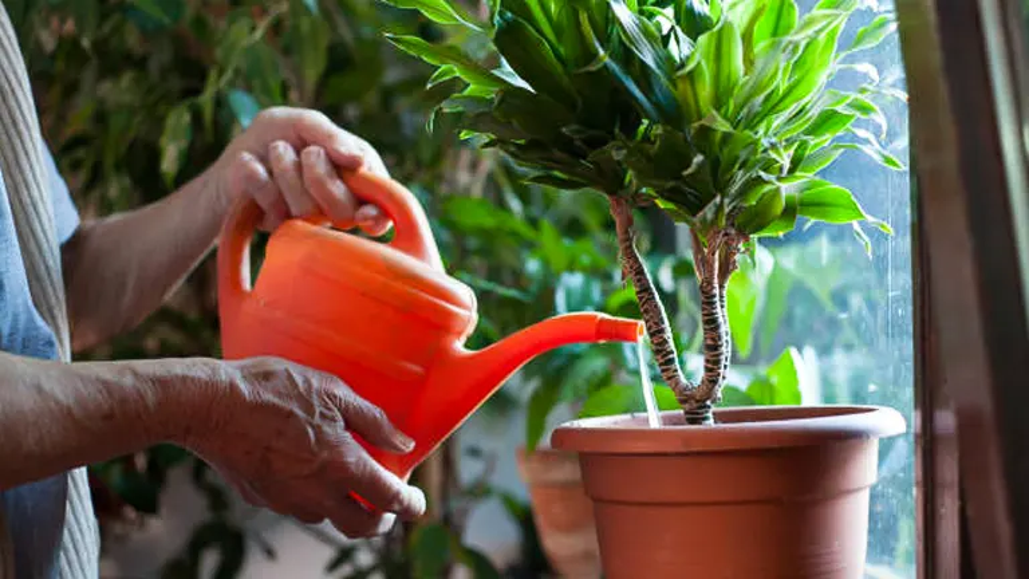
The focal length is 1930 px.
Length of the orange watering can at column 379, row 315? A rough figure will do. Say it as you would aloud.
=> One foot.
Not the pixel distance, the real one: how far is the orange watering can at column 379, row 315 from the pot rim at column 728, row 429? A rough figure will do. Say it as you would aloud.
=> One foot.
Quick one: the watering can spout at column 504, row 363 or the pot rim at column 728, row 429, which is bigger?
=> The pot rim.
